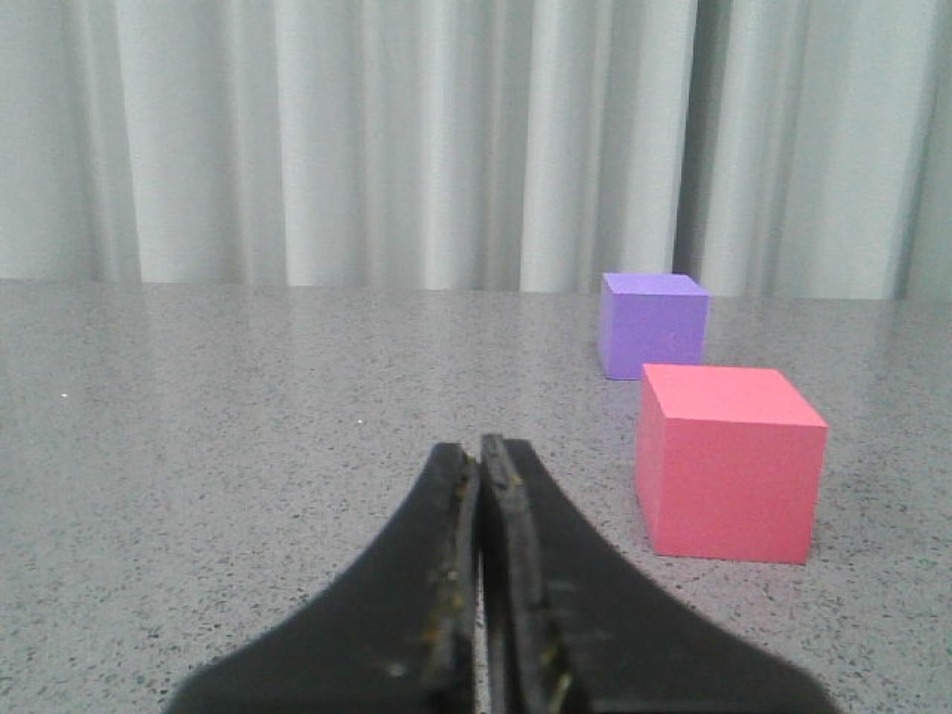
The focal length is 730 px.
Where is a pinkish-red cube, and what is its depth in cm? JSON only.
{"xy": [732, 442], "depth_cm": 27.9}
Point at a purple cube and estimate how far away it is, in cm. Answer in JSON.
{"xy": [652, 320], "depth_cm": 47.2}
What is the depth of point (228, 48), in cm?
70.1
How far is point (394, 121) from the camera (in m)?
0.700
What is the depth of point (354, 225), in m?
0.729
